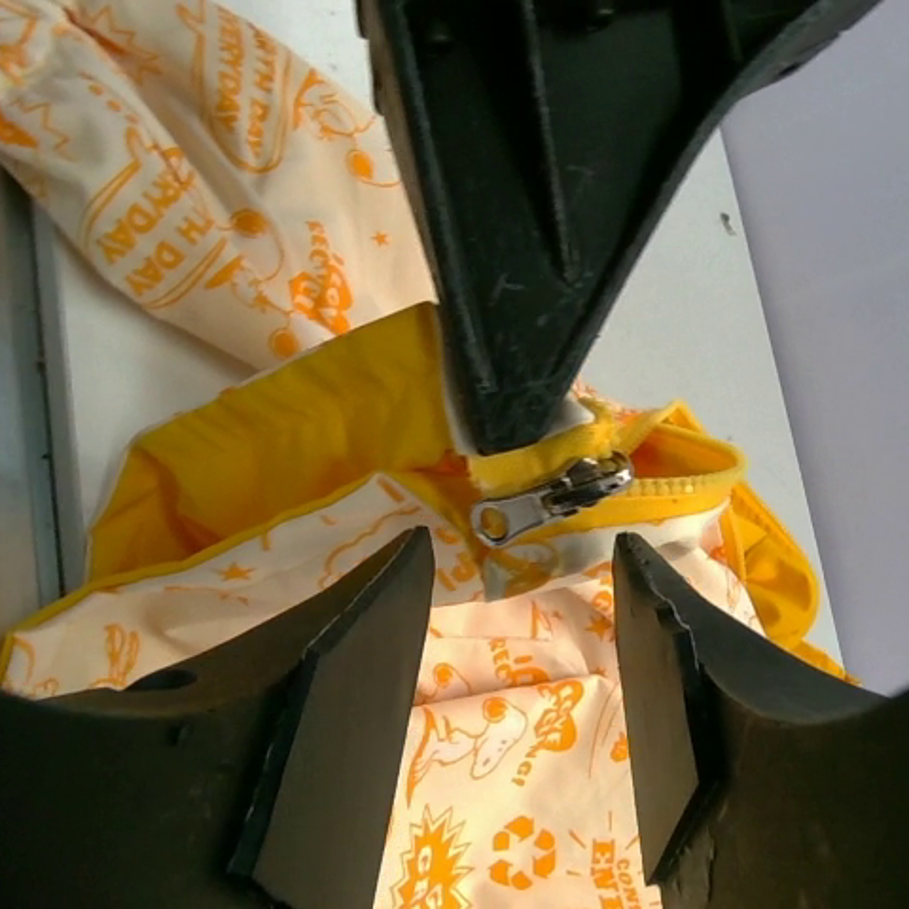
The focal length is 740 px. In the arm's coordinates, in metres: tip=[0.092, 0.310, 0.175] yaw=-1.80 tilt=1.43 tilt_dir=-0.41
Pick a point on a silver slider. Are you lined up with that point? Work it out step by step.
Silver slider: pixel (555, 499)
Going straight down, the gripper lands at: (506, 551)
Offset right in the picture ≈ 0.001 m
Offset up in the picture ≈ 0.008 m
Picture right, in the arm's axes = (cos(yaw), sin(yaw)) = (cos(-1.80), sin(-1.80)) = (-0.227, -0.974)
Picture up, in the arm's axes = (-sin(yaw), cos(yaw)) = (0.974, -0.227)
Move = offset right · picture right + offset up · picture up = 0.001 · (-0.227, -0.974) + 0.008 · (0.974, -0.227) = (0.008, -0.003) m
New position = tip + move = (0.092, 0.310) + (0.008, -0.003) = (0.100, 0.307) m
Distance to move = √(0.008² + (-0.003)²) = 0.009 m
Lined up (within 0.02 m)? 0.009 < 0.02, so yes
